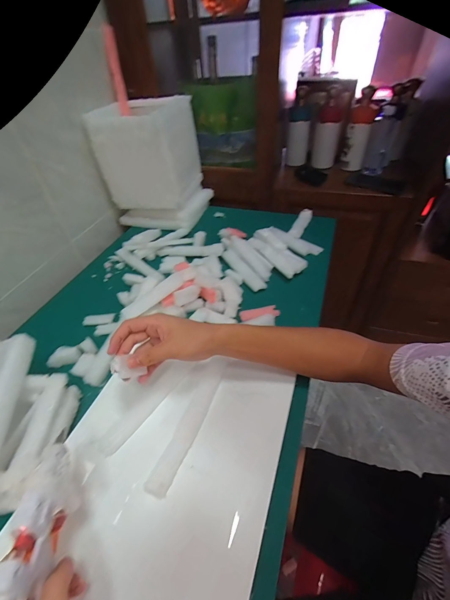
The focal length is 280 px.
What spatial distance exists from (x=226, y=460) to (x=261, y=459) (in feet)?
0.162

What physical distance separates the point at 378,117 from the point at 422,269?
0.472 metres

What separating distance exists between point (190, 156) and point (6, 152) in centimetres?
43.6

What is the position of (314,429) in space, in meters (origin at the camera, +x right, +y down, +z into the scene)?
(0.346, 0.498, 1.080)

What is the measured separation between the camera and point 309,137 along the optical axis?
35.17 inches

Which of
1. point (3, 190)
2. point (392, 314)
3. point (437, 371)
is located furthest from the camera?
point (392, 314)

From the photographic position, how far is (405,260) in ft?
2.953

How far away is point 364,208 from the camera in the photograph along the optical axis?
2.657ft

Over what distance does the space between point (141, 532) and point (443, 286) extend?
40.55 inches

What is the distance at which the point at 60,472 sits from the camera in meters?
0.273

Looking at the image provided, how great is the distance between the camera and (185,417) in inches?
16.58

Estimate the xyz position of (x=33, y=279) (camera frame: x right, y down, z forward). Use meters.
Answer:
(-0.439, -0.046, 0.644)

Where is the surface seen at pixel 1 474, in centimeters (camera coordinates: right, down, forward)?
(-26.5, 20.7, 33.2)

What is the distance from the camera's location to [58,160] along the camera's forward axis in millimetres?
651

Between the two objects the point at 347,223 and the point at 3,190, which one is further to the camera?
the point at 347,223

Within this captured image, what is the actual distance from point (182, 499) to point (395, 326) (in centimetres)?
99.7

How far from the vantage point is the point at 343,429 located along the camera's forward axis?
108.1 cm

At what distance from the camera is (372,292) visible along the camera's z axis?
101.9 cm

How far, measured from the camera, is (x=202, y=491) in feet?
1.194

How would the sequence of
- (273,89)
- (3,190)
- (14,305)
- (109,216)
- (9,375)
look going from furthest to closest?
(109,216), (273,89), (14,305), (3,190), (9,375)

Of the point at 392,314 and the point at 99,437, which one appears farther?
the point at 392,314

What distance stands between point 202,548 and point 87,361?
337 millimetres
